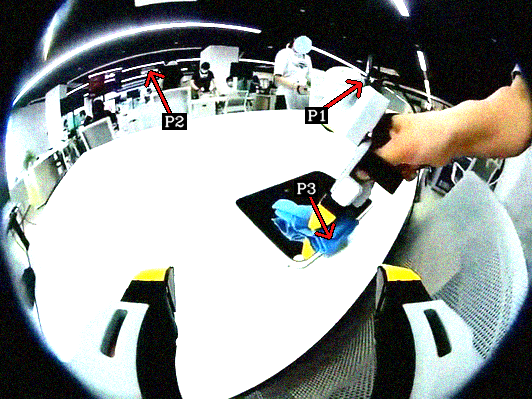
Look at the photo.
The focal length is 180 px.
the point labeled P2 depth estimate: 285.9 centimeters
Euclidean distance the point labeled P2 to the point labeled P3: 531.3 centimeters
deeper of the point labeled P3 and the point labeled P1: The point labeled P3
